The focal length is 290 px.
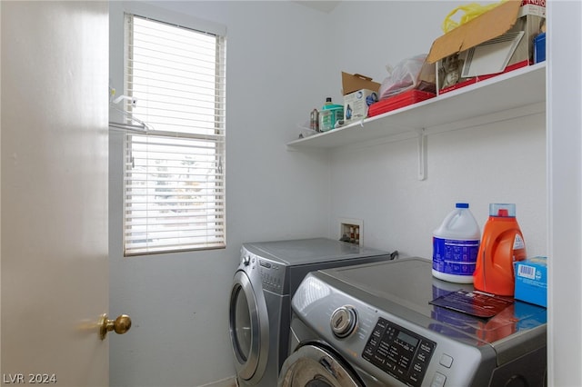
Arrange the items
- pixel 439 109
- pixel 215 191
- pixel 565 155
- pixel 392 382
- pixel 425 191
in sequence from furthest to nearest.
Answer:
pixel 215 191, pixel 425 191, pixel 439 109, pixel 392 382, pixel 565 155

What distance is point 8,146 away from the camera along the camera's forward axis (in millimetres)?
374

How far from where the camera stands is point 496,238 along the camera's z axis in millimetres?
1004

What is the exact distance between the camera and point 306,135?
6.94 ft

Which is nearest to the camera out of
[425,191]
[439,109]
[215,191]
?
[439,109]

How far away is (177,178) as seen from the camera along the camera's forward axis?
1.91 meters

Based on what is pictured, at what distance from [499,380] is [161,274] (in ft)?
5.83

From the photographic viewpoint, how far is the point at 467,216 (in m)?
1.15

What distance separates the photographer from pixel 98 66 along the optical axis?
0.79 meters

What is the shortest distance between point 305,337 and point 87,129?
934 millimetres

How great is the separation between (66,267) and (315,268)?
3.53 feet

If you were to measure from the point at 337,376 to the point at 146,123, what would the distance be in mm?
1760

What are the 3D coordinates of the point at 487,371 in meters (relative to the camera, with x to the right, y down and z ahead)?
(0.42, 0.38, 0.61)

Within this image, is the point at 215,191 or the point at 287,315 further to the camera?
the point at 215,191

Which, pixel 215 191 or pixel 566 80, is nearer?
pixel 566 80

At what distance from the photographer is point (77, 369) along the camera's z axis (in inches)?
25.0

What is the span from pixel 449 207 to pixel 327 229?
1.08 m

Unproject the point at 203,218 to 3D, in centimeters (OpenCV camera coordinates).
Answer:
(-61, 17, 199)

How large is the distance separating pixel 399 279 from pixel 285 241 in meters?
1.10

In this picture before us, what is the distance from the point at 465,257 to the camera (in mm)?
1104

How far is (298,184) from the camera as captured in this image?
2301 millimetres

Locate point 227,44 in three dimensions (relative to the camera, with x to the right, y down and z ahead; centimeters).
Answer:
(-45, -106, 204)

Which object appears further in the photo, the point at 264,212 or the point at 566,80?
the point at 264,212
